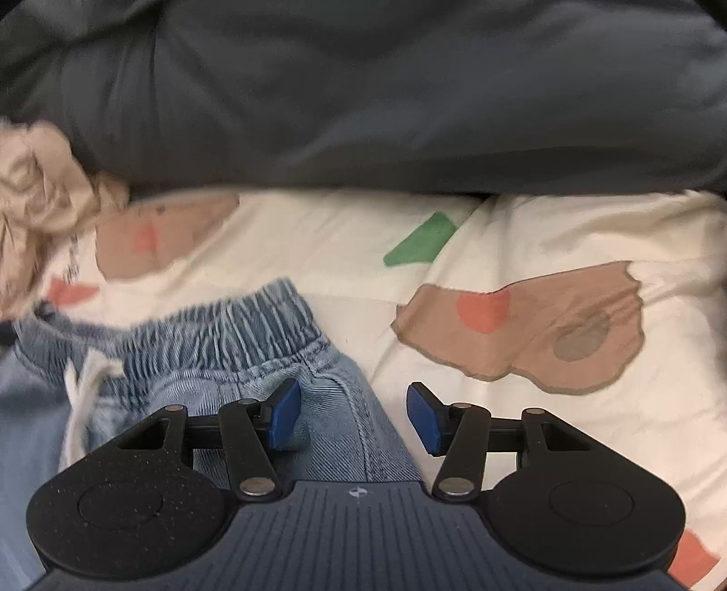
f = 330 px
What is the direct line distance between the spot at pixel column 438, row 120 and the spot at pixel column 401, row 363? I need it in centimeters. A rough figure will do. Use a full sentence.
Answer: distance from the spot at pixel column 438, row 120 to the spot at pixel column 401, row 363 is roughly 15 centimeters
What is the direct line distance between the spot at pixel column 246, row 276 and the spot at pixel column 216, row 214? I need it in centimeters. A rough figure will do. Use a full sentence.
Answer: distance from the spot at pixel column 246, row 276 to the spot at pixel column 216, row 214 is roughly 8 centimeters
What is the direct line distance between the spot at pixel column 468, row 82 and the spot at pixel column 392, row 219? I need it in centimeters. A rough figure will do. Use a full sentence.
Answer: distance from the spot at pixel column 468, row 82 to the spot at pixel column 392, row 219 is roughly 11 centimeters
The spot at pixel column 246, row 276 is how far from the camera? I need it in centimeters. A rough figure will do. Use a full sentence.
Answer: From the lens, the spot at pixel column 246, row 276 is about 24 centimeters away.
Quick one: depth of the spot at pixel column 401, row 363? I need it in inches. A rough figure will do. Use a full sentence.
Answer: From the viewpoint of this photo, the spot at pixel column 401, row 363 is 7 inches away.
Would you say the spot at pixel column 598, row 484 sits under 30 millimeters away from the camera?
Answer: No.
